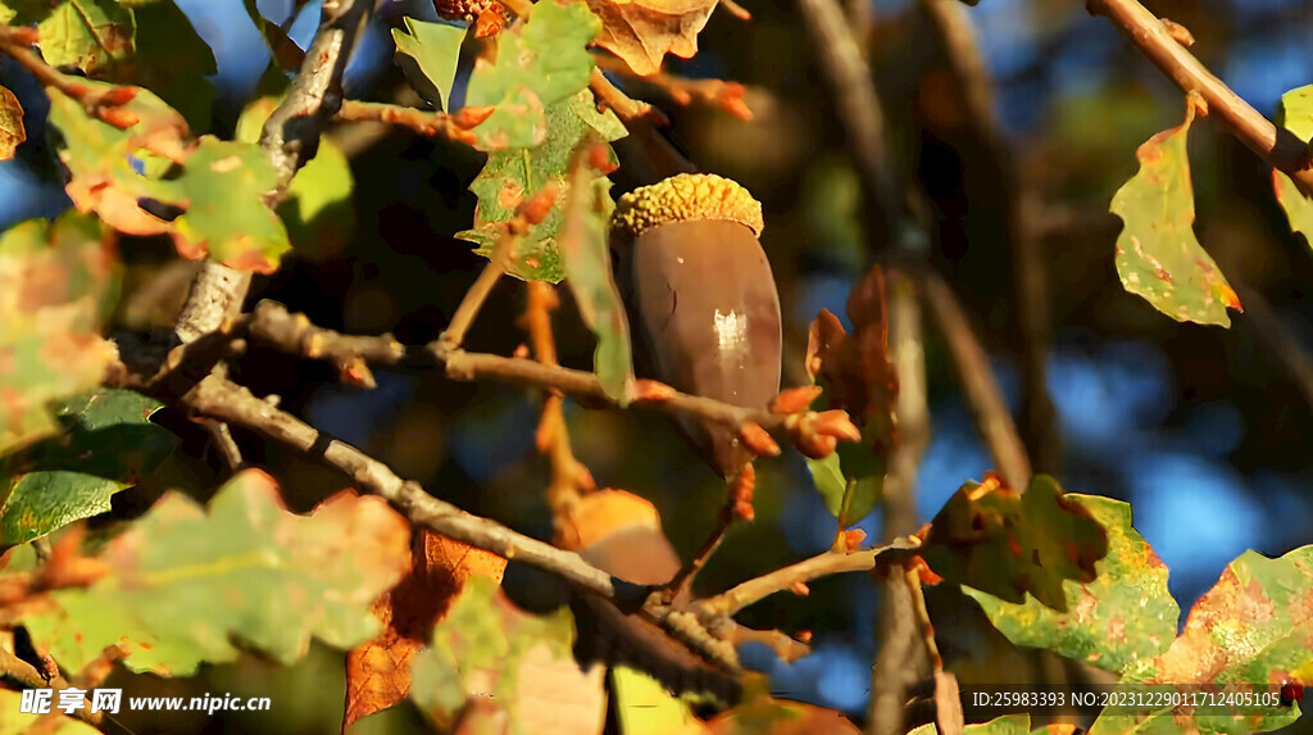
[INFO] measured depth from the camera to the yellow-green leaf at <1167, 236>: 20 cm.
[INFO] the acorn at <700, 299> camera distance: 20 cm.
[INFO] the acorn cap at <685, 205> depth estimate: 21 cm.
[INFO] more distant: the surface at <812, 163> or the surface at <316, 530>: The surface at <812, 163>.
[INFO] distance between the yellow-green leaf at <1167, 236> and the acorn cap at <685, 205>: 5 cm.
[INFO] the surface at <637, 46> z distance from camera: 21 cm.
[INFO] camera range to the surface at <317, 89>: 17 cm.
